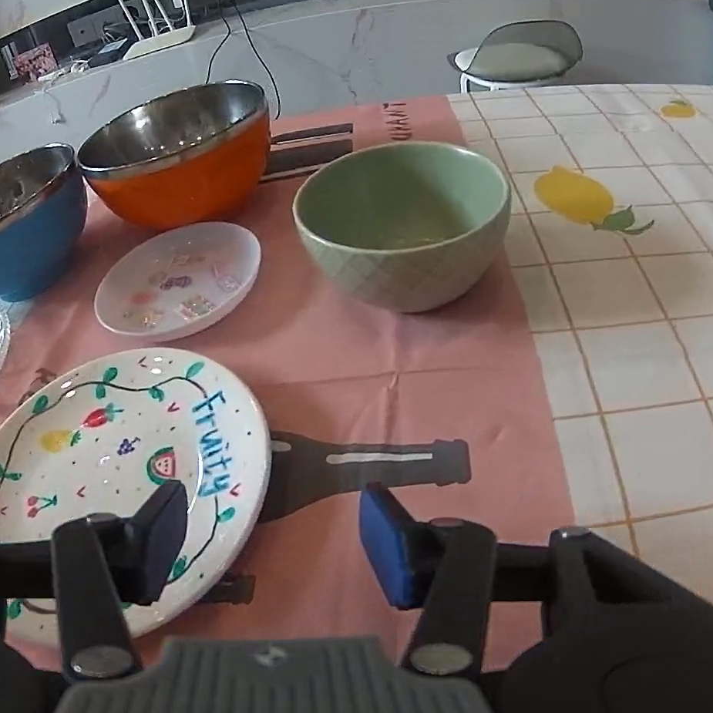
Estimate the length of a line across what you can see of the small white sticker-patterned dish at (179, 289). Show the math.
Physical size ≈ 9.6 cm
Edge pixels: (95, 314), (261, 254)
Size in pixels = √((261 − 95)² + (314 − 254)²) = 177 px
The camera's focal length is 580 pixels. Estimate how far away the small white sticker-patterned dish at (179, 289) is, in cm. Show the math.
Distance = focal length × physical size ÷ size in pixels = 580 × 9.6 ÷ 177 = 31.5 cm
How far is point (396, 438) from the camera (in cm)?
21.6
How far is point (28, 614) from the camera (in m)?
0.18
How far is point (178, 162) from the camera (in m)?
0.30
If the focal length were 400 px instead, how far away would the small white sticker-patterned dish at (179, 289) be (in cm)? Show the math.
Distance = focal length × physical size ÷ size in pixels = 400 × 9.6 ÷ 177 = 21.7 cm
